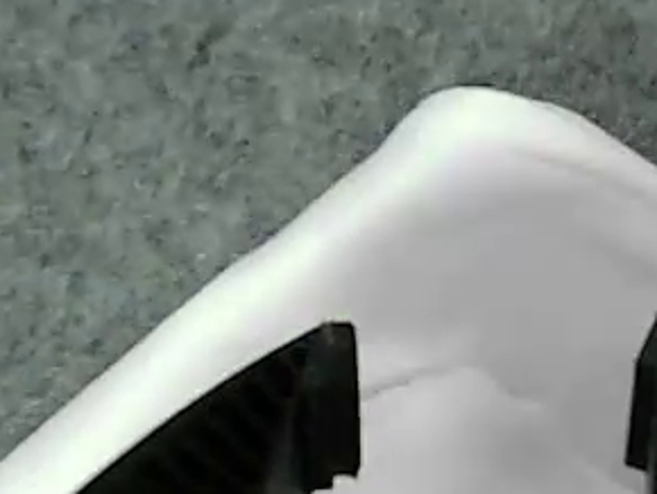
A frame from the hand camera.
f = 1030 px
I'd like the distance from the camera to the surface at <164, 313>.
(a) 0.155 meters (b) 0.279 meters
a
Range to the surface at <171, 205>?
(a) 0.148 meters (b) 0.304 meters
a
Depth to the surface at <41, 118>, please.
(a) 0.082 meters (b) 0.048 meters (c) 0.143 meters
c
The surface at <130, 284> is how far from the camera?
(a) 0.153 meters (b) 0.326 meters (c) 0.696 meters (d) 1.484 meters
a
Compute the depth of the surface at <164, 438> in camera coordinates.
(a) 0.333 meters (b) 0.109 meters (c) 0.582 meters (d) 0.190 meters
b
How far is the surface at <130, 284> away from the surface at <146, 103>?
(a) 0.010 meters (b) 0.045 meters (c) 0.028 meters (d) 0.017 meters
c
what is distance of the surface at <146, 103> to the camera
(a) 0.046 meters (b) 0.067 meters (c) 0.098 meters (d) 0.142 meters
d
